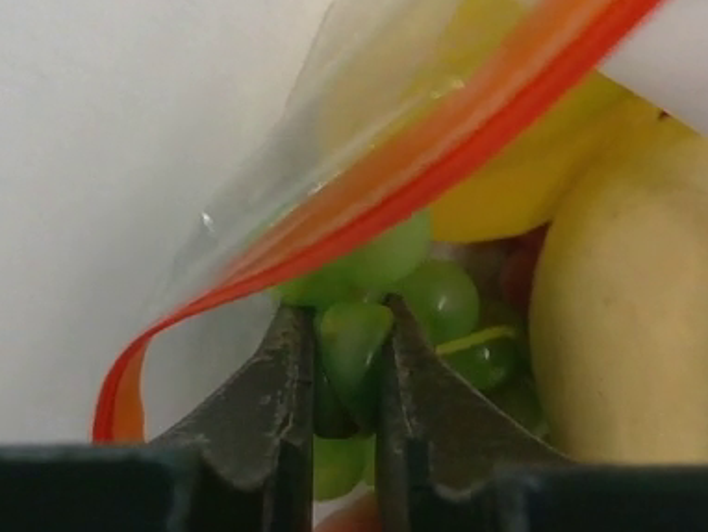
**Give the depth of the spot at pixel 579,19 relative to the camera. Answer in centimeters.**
8.2 cm.

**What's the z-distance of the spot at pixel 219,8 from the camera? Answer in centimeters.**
13.5 cm.

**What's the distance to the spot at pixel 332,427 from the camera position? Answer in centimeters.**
12.3 cm.

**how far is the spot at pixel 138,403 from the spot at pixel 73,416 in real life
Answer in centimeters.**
1.3 cm.

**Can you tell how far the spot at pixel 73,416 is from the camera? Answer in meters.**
0.148 m.

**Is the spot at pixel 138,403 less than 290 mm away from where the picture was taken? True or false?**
True.

